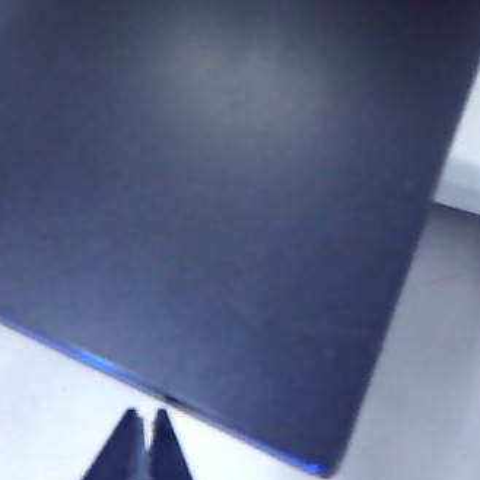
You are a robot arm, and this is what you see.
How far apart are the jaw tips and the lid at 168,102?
The lid at 168,102 sits 50 millimetres from the gripper's fingertips.
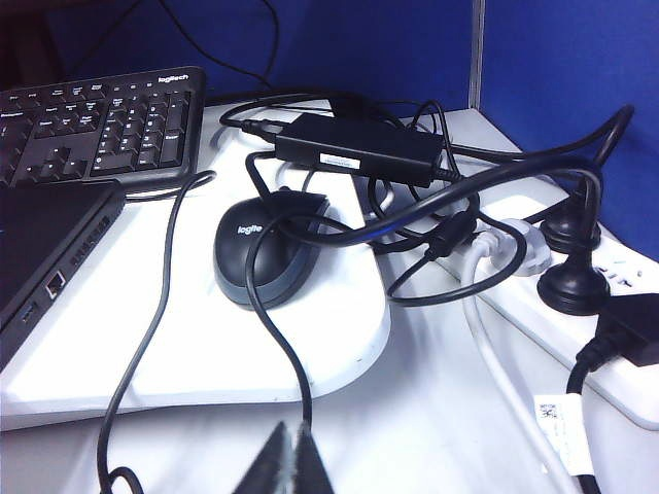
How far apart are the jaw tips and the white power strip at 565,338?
The white power strip at 565,338 sits 207 millimetres from the gripper's fingertips.
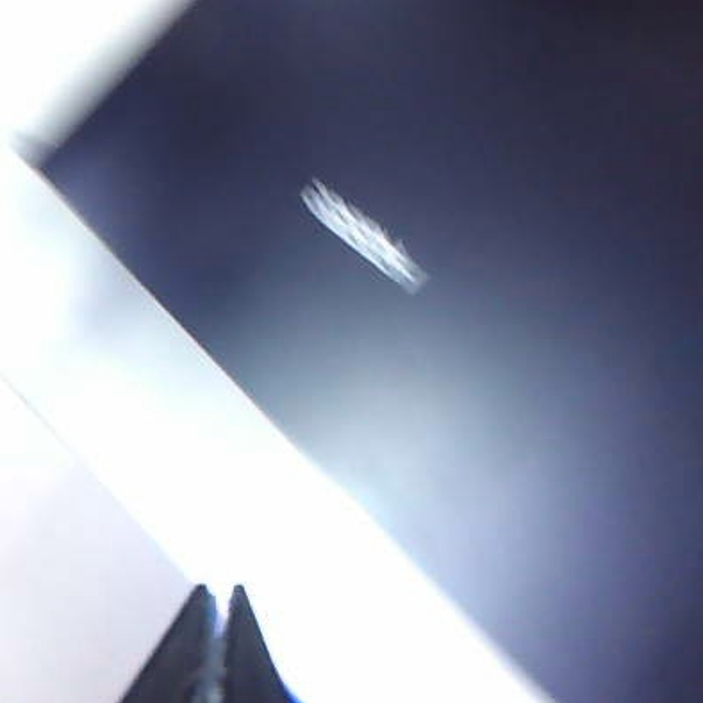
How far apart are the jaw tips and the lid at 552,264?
The lid at 552,264 sits 190 millimetres from the gripper's fingertips.
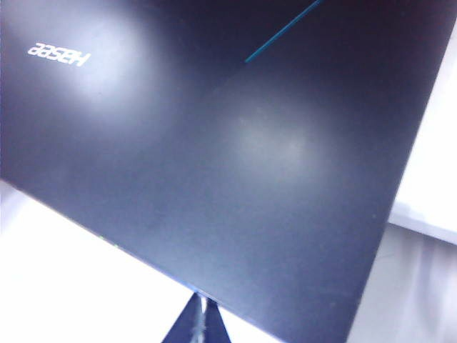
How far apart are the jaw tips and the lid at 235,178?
The lid at 235,178 sits 39 millimetres from the gripper's fingertips.
